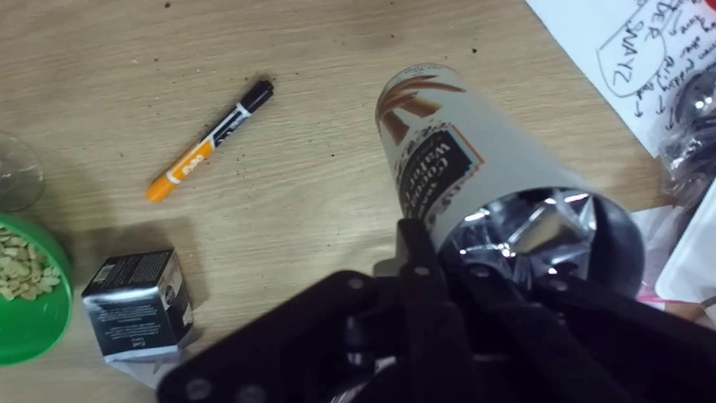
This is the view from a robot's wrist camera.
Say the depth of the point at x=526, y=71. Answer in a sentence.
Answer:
I'd estimate 42.9 cm.
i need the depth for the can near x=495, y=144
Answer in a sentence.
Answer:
It's roughly 17.1 cm from the lens.
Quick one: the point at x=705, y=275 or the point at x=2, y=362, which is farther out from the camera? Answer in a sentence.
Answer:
I'd go with the point at x=705, y=275.
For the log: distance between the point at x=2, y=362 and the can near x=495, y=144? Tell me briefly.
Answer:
48.7 cm
